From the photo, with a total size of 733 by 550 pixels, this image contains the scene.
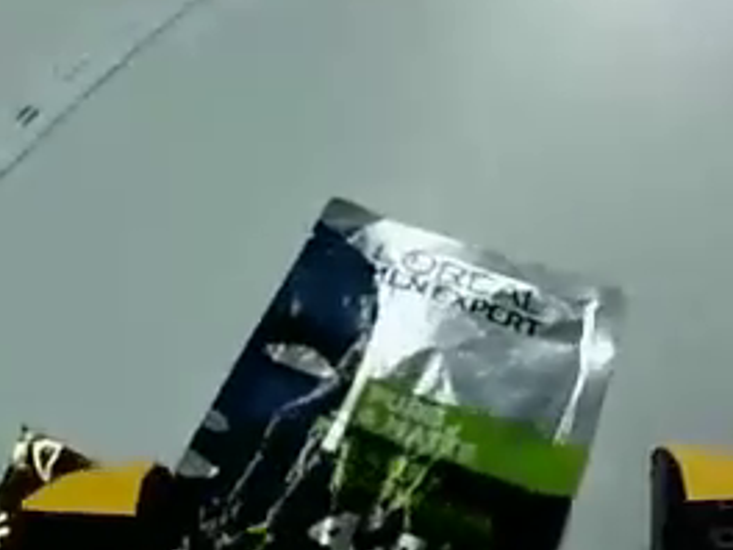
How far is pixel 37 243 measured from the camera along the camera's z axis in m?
0.24

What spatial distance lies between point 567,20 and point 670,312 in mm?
193

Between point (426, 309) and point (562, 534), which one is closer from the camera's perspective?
point (562, 534)

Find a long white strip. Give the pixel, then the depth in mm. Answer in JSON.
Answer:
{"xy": [104, 54], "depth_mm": 316}

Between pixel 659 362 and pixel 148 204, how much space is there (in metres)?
0.22

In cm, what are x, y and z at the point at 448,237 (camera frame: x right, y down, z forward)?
(3.1, -1.4, 22.5)

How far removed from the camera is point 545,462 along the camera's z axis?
0.17m

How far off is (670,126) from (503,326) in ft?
0.46

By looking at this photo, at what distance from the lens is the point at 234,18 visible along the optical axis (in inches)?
12.78

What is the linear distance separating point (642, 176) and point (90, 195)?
0.822 ft

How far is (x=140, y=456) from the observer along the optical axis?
184mm

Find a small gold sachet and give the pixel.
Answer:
[23, 495]

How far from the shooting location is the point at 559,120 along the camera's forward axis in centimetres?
25.7

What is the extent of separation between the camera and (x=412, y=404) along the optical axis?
18.8 cm

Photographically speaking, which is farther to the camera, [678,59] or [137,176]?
[678,59]

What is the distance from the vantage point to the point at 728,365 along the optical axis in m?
0.18

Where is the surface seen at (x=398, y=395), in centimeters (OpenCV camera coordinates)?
(1.0, 3.9, 18.9)

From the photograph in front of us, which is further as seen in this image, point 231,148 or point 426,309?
point 231,148

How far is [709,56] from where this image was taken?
0.922ft
